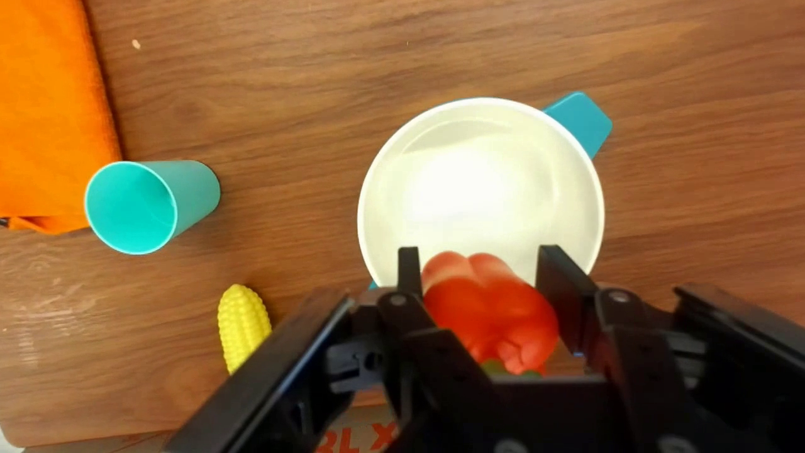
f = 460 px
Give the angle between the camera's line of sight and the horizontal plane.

77°

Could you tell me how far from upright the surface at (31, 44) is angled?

87°

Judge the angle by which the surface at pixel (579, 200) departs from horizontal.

79°

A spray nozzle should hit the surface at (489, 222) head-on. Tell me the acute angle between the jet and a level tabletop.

88°

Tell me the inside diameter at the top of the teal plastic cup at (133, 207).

46 millimetres

